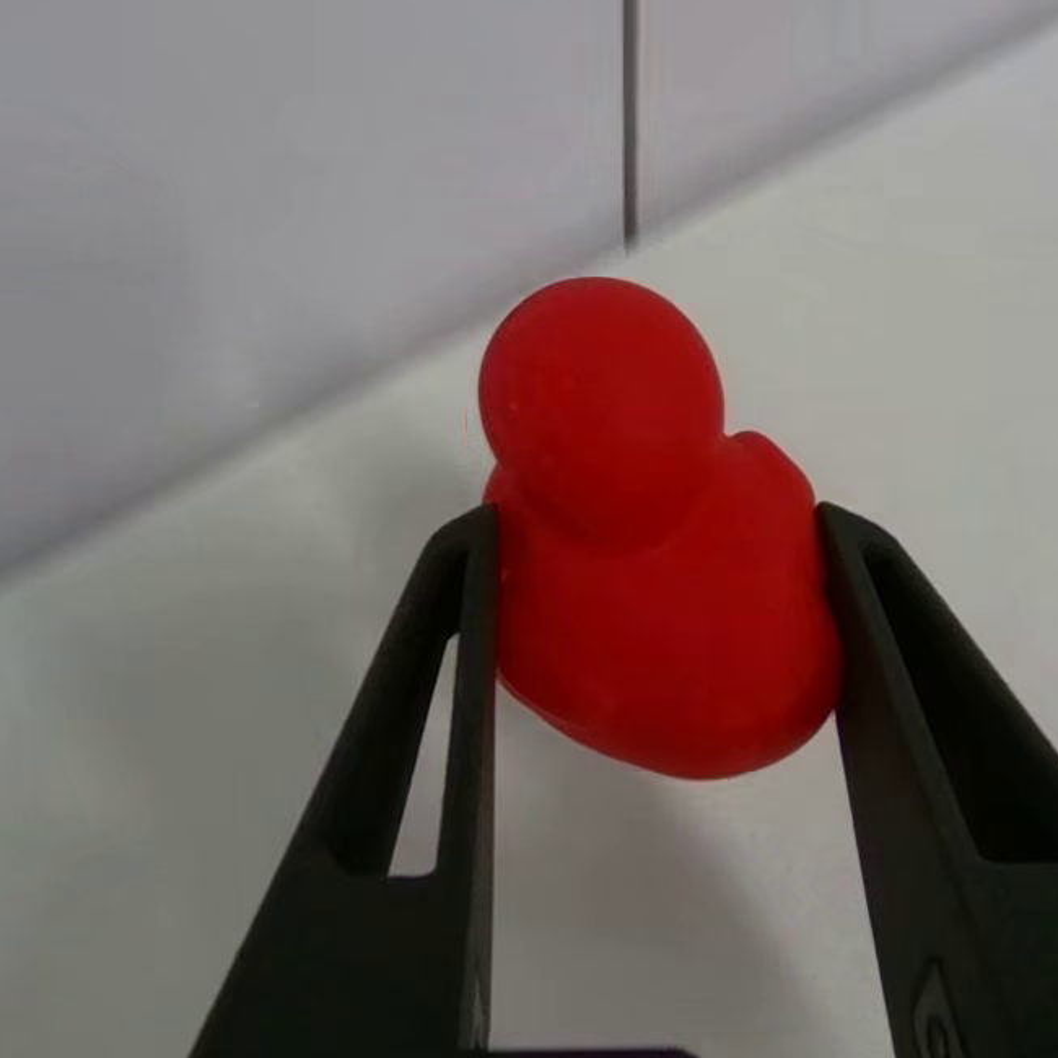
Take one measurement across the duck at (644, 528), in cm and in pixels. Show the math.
Actual size ≈ 3.7 cm
Opposite edges: (500, 541), (818, 514)
Apparent size = √((818 − 500)² + (541 − 514)²) = 319 px
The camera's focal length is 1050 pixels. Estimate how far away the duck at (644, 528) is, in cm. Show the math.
Distance = focal length × actual size / apparent size = 1050 × 3.7 / 319 = 12.2 cm
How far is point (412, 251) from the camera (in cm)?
22.6
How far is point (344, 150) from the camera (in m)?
0.20
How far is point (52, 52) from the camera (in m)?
0.16
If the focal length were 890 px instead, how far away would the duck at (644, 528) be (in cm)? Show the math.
Distance = focal length × actual size / apparent size = 890 × 3.7 / 319 = 10.3 cm
